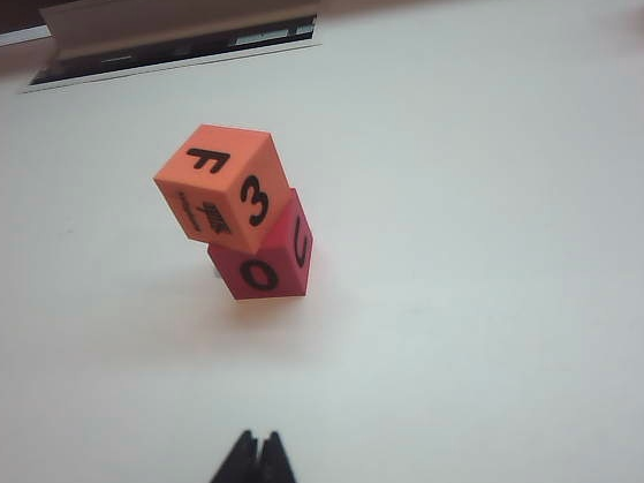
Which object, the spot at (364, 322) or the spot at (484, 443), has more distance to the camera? Farther: the spot at (364, 322)
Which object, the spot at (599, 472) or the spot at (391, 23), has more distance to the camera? Farther: the spot at (391, 23)
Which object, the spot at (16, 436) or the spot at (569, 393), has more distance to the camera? Farther: the spot at (16, 436)
